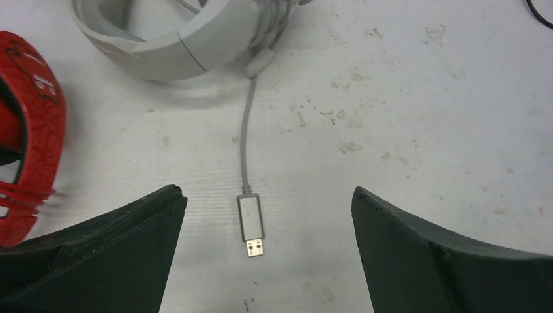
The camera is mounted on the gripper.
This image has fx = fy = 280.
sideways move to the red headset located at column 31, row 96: left 14.6 cm
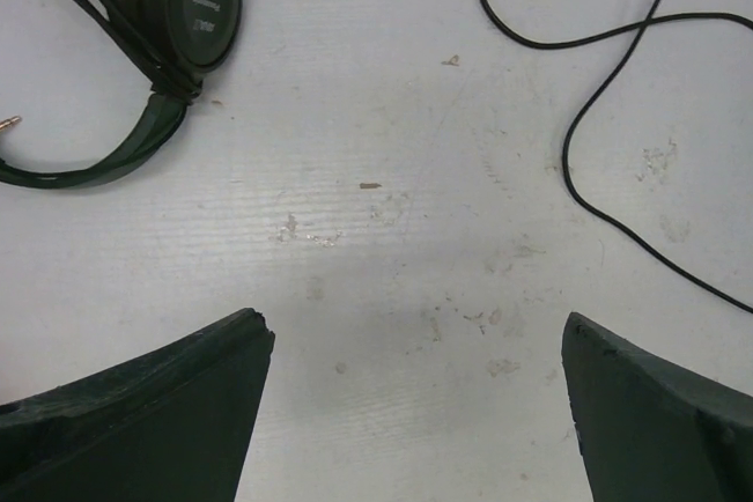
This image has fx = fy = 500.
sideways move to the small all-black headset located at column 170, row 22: left 11.7 cm
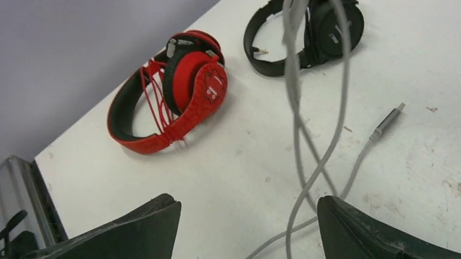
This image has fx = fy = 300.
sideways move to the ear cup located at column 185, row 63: left 8.1 cm
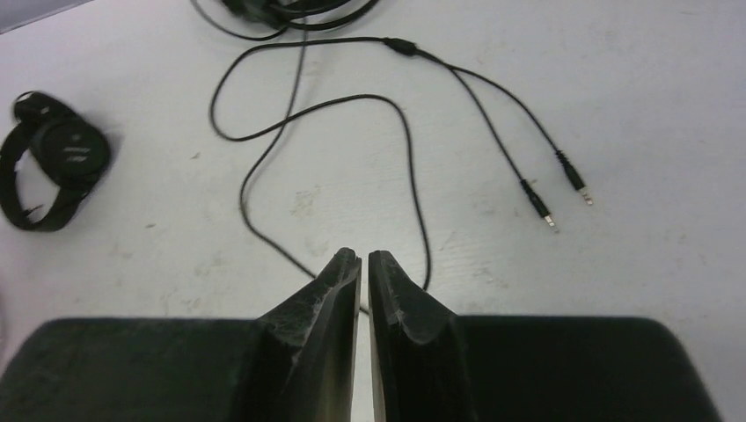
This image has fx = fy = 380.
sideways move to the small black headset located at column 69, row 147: left 33.7 cm
